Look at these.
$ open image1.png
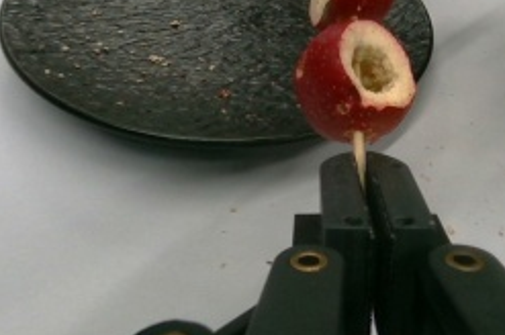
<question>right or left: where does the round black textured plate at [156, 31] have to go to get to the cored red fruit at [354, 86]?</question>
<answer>right</answer>
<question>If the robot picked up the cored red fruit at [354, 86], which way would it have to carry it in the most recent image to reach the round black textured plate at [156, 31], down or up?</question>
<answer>up</answer>
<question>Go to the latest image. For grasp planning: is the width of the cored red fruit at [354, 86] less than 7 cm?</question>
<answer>Yes.</answer>
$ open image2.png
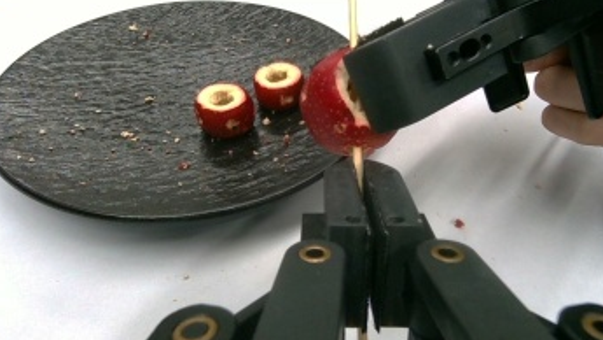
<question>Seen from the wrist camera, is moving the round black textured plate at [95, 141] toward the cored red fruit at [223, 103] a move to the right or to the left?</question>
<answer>right</answer>
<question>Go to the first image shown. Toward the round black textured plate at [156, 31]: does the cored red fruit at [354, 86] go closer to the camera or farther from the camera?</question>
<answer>farther</answer>
